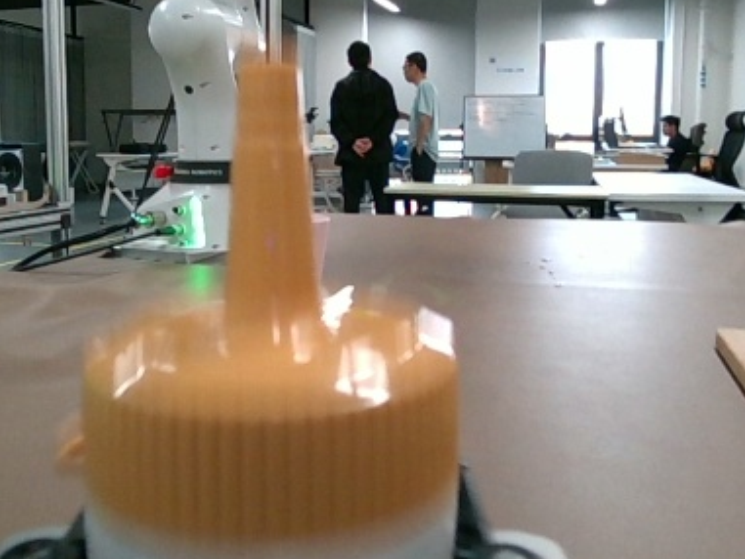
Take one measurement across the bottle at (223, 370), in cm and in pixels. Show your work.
Real size ≈ 4.9 cm
Edges: (87, 370), (456, 370)
Apparent size = 456 − 87 = 369 px
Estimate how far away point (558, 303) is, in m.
0.862
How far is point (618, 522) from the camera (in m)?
0.372
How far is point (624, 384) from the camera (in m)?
0.585
